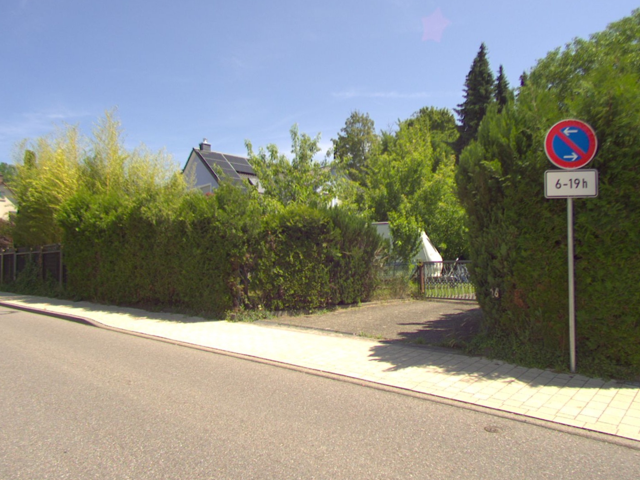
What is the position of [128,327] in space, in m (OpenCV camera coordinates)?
(-4.23, 1.87, 9.97)

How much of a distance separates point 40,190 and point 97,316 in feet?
32.4

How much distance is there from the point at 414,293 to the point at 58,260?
12.0 metres

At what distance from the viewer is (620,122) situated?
540cm

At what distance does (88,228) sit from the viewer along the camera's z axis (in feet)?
47.2

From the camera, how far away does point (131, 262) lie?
500 inches

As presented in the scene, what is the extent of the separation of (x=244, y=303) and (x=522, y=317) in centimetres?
607

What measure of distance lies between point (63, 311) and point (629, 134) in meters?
13.6

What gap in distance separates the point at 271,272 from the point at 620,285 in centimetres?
679

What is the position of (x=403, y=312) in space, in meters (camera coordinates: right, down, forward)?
(1.90, 1.61, 10.25)

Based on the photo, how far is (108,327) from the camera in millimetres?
10063

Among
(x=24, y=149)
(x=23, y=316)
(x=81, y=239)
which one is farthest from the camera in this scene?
(x=24, y=149)

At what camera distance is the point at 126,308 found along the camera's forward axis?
13024mm

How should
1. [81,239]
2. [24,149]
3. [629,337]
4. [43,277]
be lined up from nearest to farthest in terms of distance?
[629,337] < [81,239] < [43,277] < [24,149]

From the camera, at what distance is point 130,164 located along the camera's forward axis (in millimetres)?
17652

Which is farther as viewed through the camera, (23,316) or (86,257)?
(86,257)

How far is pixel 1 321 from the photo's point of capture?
1169 cm

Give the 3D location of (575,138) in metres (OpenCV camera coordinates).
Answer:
(3.07, -1.19, 5.44)

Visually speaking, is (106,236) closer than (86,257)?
Yes

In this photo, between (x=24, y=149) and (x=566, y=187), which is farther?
(x=24, y=149)

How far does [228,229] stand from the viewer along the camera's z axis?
997 cm

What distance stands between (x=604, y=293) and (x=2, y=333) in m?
11.0

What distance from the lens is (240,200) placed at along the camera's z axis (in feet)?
34.0
